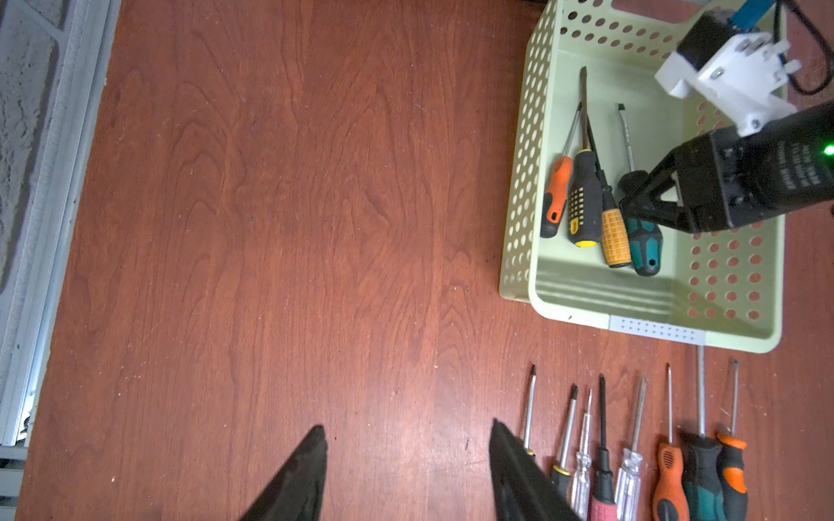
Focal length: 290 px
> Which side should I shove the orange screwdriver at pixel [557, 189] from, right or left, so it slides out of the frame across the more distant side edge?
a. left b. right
b
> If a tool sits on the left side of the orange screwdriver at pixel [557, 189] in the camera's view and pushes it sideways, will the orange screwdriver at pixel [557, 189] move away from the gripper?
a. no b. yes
b
